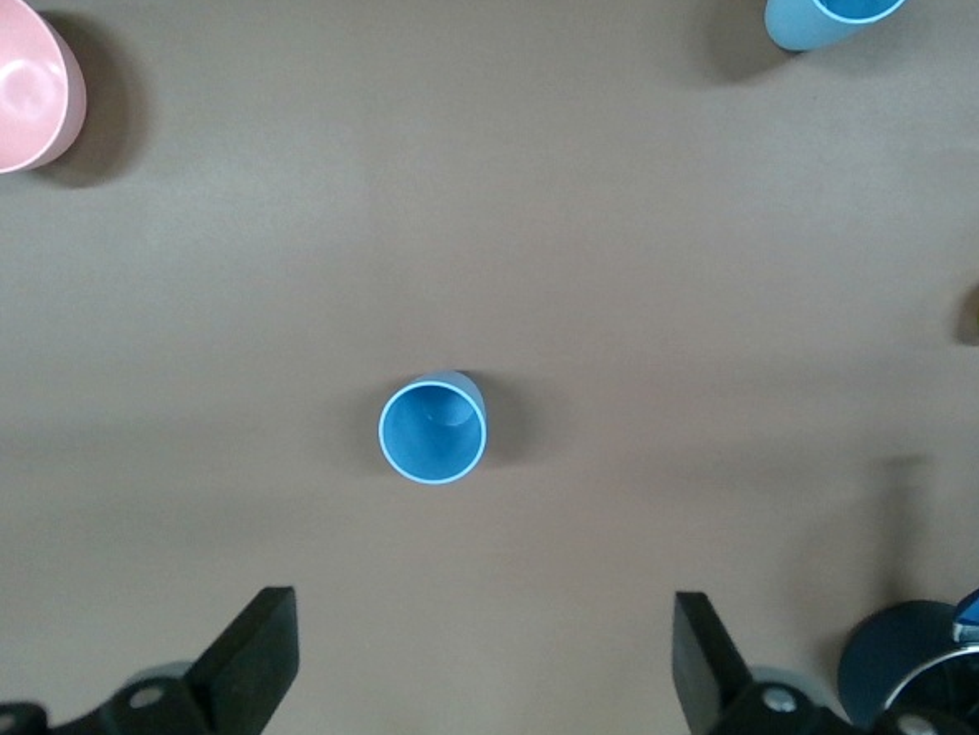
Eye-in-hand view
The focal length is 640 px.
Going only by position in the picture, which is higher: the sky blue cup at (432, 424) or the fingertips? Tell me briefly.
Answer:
The sky blue cup at (432, 424) is higher in the picture.
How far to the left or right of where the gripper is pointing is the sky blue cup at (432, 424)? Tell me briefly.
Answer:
Roughly 7.4cm to the left.
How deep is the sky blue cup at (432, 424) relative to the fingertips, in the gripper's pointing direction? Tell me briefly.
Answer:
Estimated 40.0cm.
